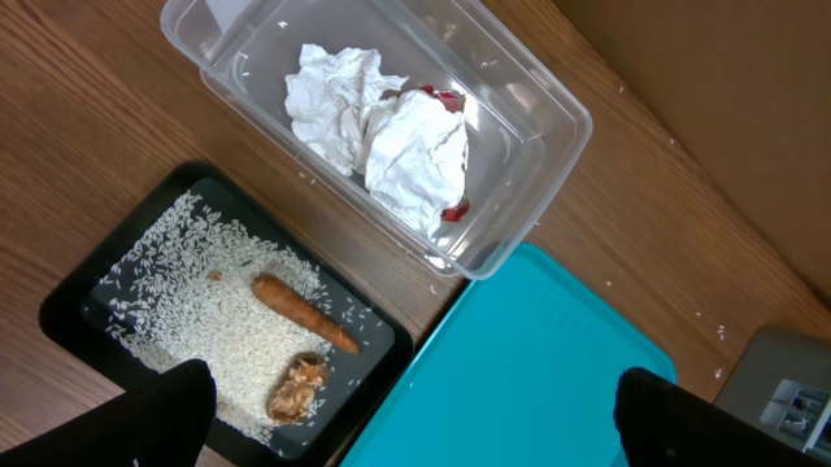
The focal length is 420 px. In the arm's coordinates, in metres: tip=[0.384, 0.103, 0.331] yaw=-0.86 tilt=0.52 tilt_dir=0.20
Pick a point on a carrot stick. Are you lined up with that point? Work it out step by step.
Carrot stick: pixel (275, 293)
Where the gripper would land: (323, 266)
Offset right in the picture ≈ -0.044 m
Offset up in the picture ≈ -0.023 m
Picture right, in the arm's axes = (cos(yaw), sin(yaw)) = (cos(-0.86), sin(-0.86)) = (0.652, -0.758)
Picture up, in the arm's axes = (-sin(yaw), cos(yaw)) = (0.758, 0.652)
Move = offset right × picture right + offset up × picture up = -0.044 × (0.652, -0.758) + (-0.023) × (0.758, 0.652) = (-0.046, 0.018) m
New position = tip + move = (0.384, 0.103) + (-0.046, 0.018) = (0.338, 0.121) m
Distance to move = √((-0.046)² + 0.018²) = 0.049 m
Lined up (within 0.02 m)? 0.049 ≥ 0.02, so no
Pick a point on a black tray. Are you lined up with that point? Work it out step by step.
Black tray: pixel (75, 310)
Where the gripper would land: (323, 266)
Offset right in the picture ≈ -0.211 m
Offset up in the picture ≈ -0.038 m
Picture right, in the arm's axes = (cos(yaw), sin(yaw)) = (cos(-0.86), sin(-0.86)) = (0.652, -0.758)
Picture up, in the arm's axes = (-sin(yaw), cos(yaw)) = (0.758, 0.652)
Move = offset right × picture right + offset up × picture up = -0.211 × (0.652, -0.758) + (-0.038) × (0.758, 0.652) = (-0.166, 0.135) m
New position = tip + move = (0.384, 0.103) + (-0.166, 0.135) = (0.218, 0.238) m
Distance to move = √((-0.166)² + 0.135²) = 0.214 m
Lined up (within 0.02 m)? 0.214 ≥ 0.02, so no
